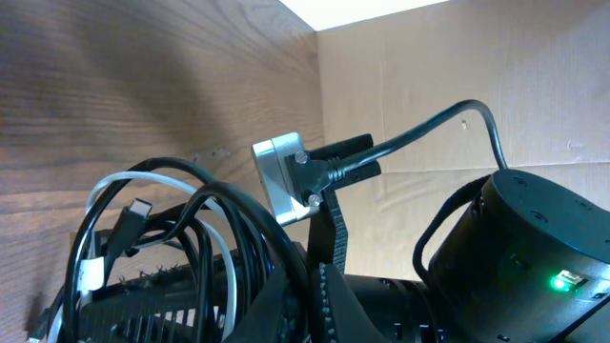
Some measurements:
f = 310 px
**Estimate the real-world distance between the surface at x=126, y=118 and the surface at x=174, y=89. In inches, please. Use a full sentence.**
The surface at x=174, y=89 lies at a distance from the surface at x=126, y=118 of about 3.2 inches.

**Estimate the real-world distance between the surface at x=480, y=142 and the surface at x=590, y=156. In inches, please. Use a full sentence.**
The surface at x=590, y=156 lies at a distance from the surface at x=480, y=142 of about 8.7 inches.

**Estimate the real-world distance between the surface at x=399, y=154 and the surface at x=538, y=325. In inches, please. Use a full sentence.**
The surface at x=538, y=325 lies at a distance from the surface at x=399, y=154 of about 29.4 inches.

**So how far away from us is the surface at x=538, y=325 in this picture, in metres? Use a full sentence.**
Seen from the camera, the surface at x=538, y=325 lies at a depth of 0.123 metres.

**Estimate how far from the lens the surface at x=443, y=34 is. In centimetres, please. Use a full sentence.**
In camera coordinates, the surface at x=443, y=34 has a depth of 76.2 centimetres.

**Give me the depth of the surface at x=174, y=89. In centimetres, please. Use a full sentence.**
The estimated depth of the surface at x=174, y=89 from the camera is 37.8 centimetres.

